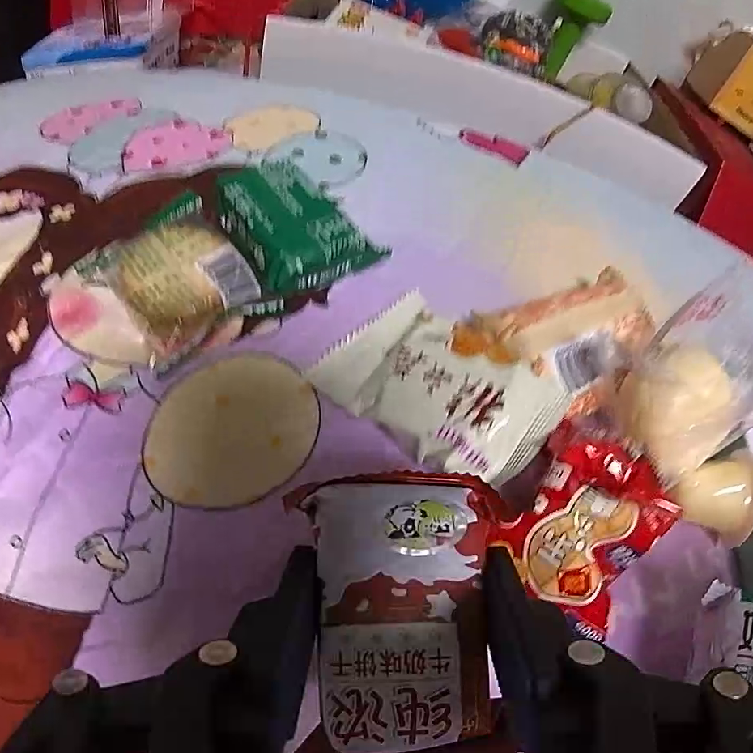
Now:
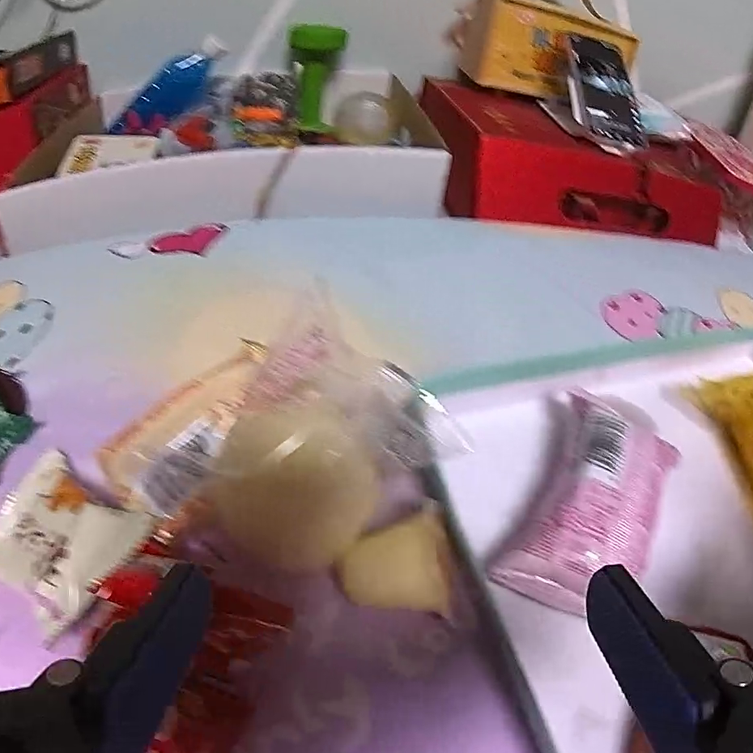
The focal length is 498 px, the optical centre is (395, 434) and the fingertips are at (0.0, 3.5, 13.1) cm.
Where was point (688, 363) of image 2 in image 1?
out of view
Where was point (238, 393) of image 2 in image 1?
[633, 316]
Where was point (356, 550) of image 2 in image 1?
[697, 471]
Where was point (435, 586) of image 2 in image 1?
[747, 515]
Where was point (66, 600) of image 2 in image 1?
[492, 451]
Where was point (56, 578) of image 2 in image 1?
[485, 426]
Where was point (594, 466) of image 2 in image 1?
out of view
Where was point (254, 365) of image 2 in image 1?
[635, 296]
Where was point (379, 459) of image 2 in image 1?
[748, 410]
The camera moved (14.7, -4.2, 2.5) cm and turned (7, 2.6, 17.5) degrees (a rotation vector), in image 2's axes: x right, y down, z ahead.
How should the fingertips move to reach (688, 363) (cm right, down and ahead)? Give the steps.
Match in image 1: out of view, so can't triangulate
Depth by eye ~ 28.7 cm
Right of the camera ~ 19.4 cm
Down from the camera ~ -4.7 cm
From the fingertips = (right, down, depth) - fingertips = (19.4, -4.7, 28.7) - (0.0, 3.5, 13.1) = (19.4, -8.2, 15.6) cm
Would closing now pinch that exact spot? no
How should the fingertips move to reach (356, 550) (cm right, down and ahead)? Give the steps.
Match in image 1: (697, 471)
Lens distortion: too large to triangulate
Depth by eye ~ 17.8 cm
Right of the camera ~ -1.4 cm
Down from the camera ~ 4.3 cm
From the fingertips = (right, down, depth) - fingertips = (-1.4, 4.3, 17.8) - (0.0, 3.5, 13.1) = (-1.4, 0.8, 4.7) cm
Would closing now pinch that exact spot? no
